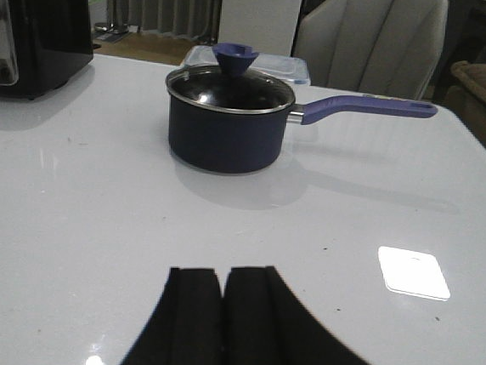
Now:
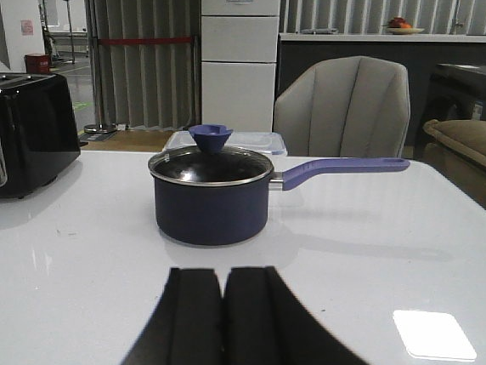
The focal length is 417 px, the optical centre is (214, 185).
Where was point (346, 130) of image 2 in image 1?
[370, 62]
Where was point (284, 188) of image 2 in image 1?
[303, 122]
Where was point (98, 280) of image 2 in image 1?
[108, 194]
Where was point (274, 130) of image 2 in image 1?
[295, 53]
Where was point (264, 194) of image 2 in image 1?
[282, 126]
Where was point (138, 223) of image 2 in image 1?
[149, 140]
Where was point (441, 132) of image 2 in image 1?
[468, 75]
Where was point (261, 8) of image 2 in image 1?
out of view
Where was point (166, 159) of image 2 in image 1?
[185, 77]
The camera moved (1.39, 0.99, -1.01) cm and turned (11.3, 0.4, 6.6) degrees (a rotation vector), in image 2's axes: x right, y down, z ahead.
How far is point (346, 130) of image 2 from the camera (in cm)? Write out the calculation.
In image 1: (370, 62)
Lens distortion: small
With the camera's turn undone = (370, 62) rotated by (-11.3, -0.4, -6.6) degrees = (351, 132)
Disparity in x = 351 - 346 = 5 px, too small to triangulate
Depth by eye ≈ 160.2 cm
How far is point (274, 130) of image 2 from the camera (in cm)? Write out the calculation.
In image 1: (295, 53)
Lens distortion: small
With the camera's turn undone = (295, 53) rotated by (-11.3, -0.4, -6.6) degrees = (278, 131)
Disparity in x = 278 - 274 = 4 px, too small to triangulate
Depth by eye ≈ 161.4 cm
